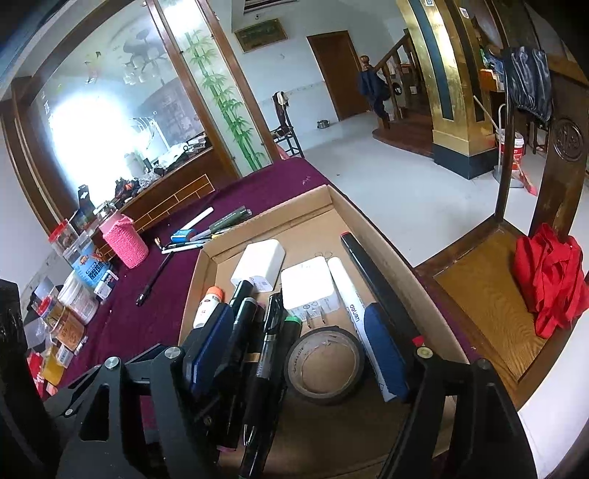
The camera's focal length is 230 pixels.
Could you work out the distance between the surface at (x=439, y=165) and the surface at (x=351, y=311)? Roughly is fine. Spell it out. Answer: Two thousand two hundred seventeen millimetres.
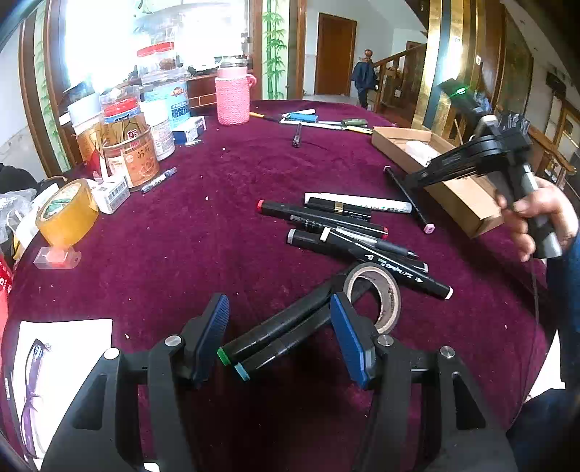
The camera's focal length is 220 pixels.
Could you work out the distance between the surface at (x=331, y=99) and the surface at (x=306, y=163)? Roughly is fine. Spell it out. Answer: Four thousand six hundred ninety-three millimetres.
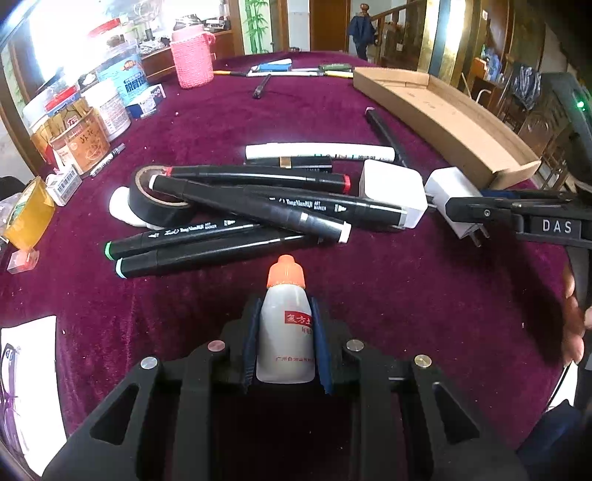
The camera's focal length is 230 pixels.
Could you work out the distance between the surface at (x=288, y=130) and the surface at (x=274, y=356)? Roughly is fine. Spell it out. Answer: Two hundred thirty-three millimetres.
